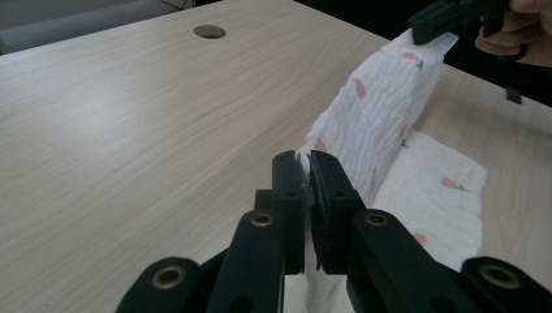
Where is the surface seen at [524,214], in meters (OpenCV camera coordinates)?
(0.241, 0.056, 0.273)

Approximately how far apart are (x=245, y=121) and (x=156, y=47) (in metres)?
0.185

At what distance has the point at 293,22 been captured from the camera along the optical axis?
0.508 metres

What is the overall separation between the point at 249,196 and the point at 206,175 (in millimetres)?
43

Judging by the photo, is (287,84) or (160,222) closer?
(160,222)

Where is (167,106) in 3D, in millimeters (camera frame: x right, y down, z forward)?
(-117, -54, 302)

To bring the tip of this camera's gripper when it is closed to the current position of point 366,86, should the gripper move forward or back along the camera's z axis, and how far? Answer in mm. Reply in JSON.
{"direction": "forward", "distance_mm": 105}

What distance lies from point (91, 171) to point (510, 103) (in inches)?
21.70

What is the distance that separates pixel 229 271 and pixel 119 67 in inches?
14.07

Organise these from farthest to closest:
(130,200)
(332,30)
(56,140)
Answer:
(332,30)
(56,140)
(130,200)

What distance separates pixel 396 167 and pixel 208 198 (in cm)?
19.0

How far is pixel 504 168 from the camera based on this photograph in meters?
0.315

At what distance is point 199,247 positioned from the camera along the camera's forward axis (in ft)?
0.669

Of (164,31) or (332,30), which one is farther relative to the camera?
(332,30)

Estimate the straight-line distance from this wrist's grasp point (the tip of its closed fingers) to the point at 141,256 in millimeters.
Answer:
143

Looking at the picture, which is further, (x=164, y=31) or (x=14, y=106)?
(x=164, y=31)

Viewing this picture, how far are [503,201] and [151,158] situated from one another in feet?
1.124

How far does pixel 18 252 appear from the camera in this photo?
183mm

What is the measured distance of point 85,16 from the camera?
4.637 ft

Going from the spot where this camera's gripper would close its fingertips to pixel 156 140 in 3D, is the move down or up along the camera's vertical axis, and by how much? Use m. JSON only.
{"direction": "up", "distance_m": 0.023}

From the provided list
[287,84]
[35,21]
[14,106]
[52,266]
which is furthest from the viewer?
[35,21]

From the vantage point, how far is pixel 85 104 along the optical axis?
0.285 m

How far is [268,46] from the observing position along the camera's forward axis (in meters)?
0.432

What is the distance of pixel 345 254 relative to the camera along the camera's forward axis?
77mm

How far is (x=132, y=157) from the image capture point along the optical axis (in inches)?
9.82

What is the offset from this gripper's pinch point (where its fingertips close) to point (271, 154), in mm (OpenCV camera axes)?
(-14, -10, 164)

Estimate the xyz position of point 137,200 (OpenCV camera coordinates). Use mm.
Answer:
(-110, 34, 222)
